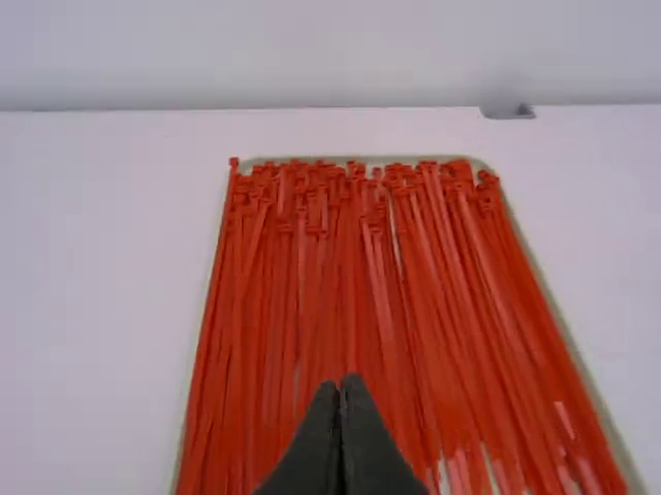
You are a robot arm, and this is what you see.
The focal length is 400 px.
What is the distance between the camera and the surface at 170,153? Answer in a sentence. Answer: The distance from the camera to the surface at 170,153 is 42.8 centimetres.
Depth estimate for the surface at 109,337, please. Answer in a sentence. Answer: The distance between the lens and the surface at 109,337 is 28.4 centimetres.
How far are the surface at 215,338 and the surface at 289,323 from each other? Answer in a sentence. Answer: The straight-line distance between the surface at 215,338 and the surface at 289,323 is 5.2 centimetres.
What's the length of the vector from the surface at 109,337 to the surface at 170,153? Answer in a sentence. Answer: The vector from the surface at 109,337 to the surface at 170,153 has a length of 22.1 centimetres.
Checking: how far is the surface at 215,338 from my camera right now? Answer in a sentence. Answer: The surface at 215,338 has a depth from the camera of 27.9 centimetres.
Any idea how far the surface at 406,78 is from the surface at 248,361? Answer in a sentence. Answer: Taking depth into account, the surface at 406,78 and the surface at 248,361 are 40.1 centimetres apart.
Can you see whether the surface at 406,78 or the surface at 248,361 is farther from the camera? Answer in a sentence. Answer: As for the surface at 406,78 and the surface at 248,361, the farther away is the surface at 406,78.
